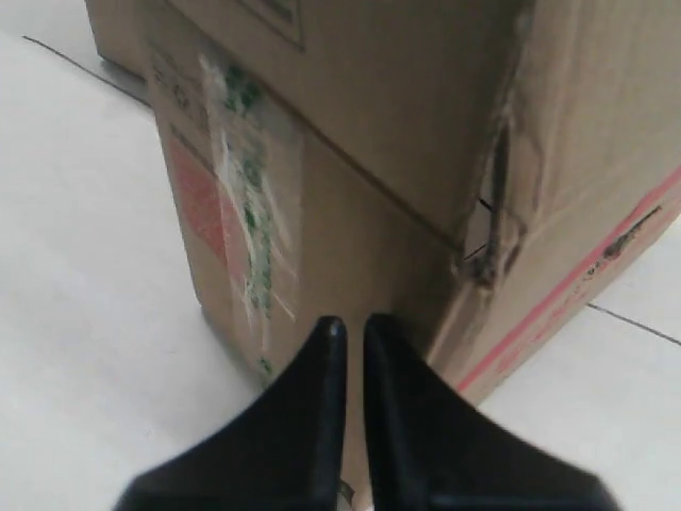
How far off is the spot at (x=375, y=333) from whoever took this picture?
0.11 m
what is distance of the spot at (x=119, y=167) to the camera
0.34 m
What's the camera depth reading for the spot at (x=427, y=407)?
0.08 m
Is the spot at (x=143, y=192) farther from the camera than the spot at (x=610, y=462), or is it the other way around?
the spot at (x=143, y=192)
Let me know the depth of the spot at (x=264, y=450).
0.06 m
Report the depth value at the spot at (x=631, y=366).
0.30 m
